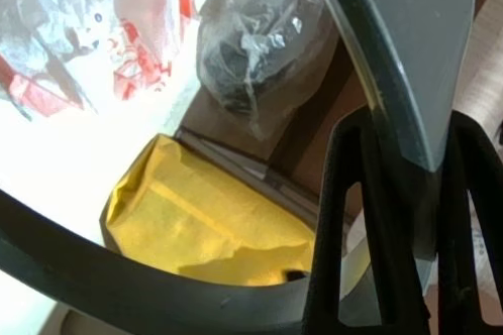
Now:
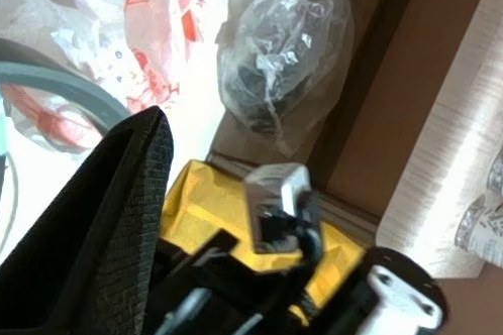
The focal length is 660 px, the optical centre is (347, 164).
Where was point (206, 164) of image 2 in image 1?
[174, 141]
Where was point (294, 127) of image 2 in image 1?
[270, 111]
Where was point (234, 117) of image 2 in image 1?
[209, 95]
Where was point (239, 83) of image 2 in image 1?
[219, 60]
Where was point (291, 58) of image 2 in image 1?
[278, 41]
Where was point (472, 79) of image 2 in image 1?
[465, 87]
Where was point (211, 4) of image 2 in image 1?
out of view
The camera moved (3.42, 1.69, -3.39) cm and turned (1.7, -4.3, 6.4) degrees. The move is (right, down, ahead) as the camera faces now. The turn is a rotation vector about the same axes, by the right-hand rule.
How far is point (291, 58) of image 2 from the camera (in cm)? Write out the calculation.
In image 1: (278, 41)
Lens distortion: small
Without the rotation = (278, 41) rotated by (-1.7, 4.3, -6.4) degrees = (316, 67)
Disparity in x = 316 - 291 = 25 px
Pixels from centre = 316 - 347 = -31 px
Depth = (focal length × move right - pixels from centre × move ahead) / disparity = (660 × 3.42 - (-31) × (-3.39)) / 25 = (2257.2 - 105.09) / 25 = 2152.11 / 25 = 86.1 cm
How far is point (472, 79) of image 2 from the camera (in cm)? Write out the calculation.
In image 1: (465, 87)
Lens distortion: small
Without the rotation = (465, 87) rotated by (-1.7, 4.3, -6.4) degrees = (508, 90)
Disparity in x = 508 - 472 = 36 px
Pixels from centre = 508 - 347 = 161 px
Depth = (focal length × move right - pixels from centre × move ahead) / disparity = (660 × 3.42 - 161 × (-3.39)) / 36 = (2257.2 - (-545.79)) / 36 = 2802.99 / 36 = 77.9 cm
